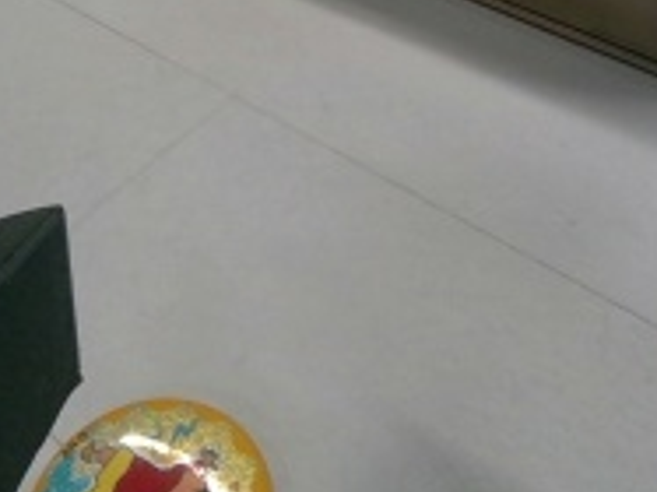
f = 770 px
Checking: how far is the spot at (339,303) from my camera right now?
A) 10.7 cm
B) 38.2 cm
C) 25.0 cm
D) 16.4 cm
D
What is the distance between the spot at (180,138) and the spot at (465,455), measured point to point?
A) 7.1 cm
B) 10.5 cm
B
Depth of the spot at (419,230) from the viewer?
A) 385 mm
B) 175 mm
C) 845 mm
B
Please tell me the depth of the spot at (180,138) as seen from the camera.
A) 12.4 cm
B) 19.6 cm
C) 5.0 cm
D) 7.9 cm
B
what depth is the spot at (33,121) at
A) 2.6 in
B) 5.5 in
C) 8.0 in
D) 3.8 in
C
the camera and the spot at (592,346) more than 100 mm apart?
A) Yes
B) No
A
